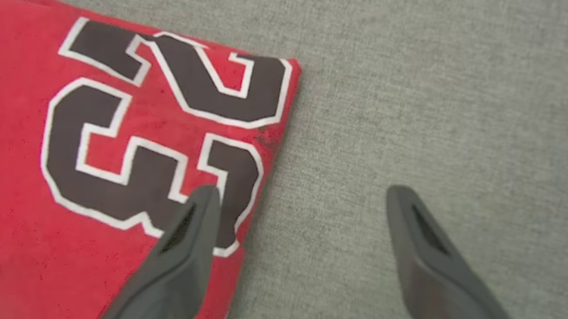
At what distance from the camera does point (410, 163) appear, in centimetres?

16.6cm

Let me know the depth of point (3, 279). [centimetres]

14.9cm

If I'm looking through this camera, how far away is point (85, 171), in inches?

5.8in

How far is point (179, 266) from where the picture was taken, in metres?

0.082m

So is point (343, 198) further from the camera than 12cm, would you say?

yes

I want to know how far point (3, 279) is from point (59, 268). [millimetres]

23mm

